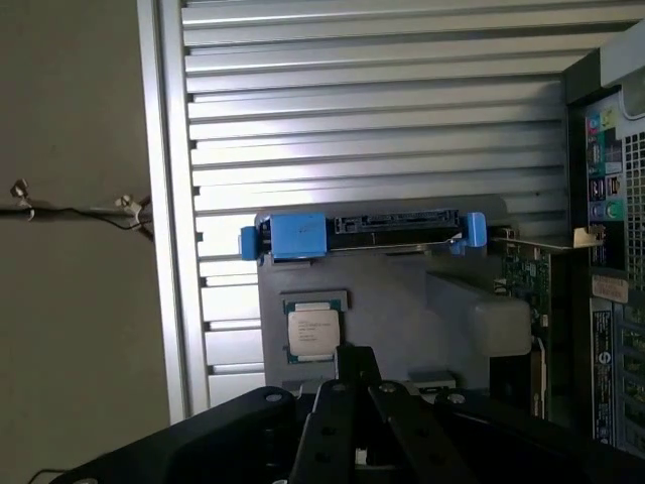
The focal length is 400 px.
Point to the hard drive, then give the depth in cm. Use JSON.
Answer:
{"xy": [369, 229], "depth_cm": 18.8}

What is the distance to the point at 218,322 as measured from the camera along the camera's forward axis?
345 millimetres

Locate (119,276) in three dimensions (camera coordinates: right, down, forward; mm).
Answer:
(-591, 88, 1151)

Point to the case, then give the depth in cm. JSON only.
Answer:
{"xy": [615, 201], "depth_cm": 28.9}

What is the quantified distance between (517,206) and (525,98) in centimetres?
9.1

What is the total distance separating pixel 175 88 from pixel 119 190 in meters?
0.932

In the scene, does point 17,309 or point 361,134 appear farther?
point 17,309

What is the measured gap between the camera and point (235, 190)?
339 millimetres

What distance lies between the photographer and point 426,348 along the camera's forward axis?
1.111 feet

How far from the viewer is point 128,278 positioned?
1150 mm

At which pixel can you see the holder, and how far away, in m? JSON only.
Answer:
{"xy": [403, 292], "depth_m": 0.336}

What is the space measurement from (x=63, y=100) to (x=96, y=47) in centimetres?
17.8

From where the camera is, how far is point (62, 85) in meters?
1.137

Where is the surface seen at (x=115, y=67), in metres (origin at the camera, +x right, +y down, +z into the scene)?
(-0.594, -0.517, 1.129)

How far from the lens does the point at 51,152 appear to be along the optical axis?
114.4 cm

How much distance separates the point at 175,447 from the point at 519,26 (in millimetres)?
390

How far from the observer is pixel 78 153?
1.141 m

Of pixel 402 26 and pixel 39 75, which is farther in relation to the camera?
pixel 39 75

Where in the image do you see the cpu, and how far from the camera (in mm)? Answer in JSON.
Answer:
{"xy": [313, 331], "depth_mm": 321}

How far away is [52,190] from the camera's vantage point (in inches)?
45.17
